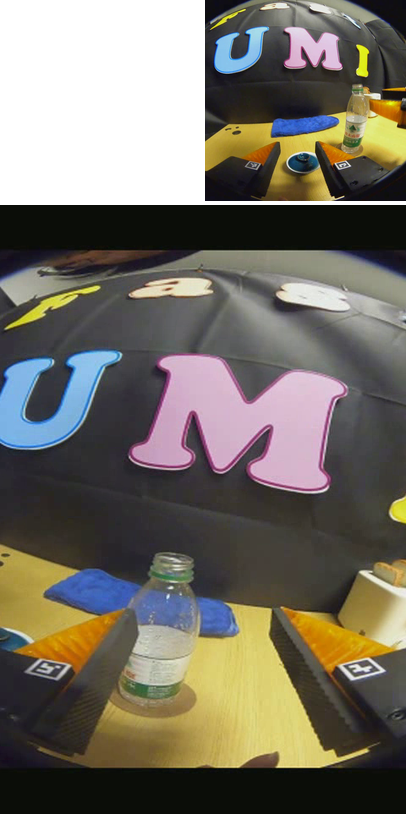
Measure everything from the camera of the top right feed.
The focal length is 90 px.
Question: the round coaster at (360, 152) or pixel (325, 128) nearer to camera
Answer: The round coaster at (360, 152).

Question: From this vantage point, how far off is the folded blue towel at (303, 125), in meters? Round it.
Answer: 0.42 meters.

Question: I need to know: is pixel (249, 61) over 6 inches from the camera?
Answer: Yes.

